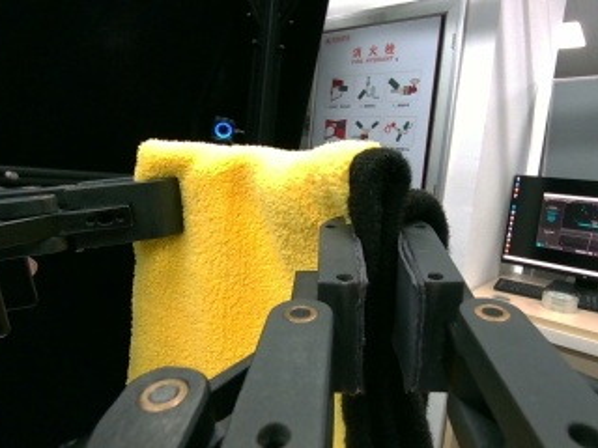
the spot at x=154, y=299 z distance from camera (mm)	187
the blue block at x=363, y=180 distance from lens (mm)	No blue block in this image
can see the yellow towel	1
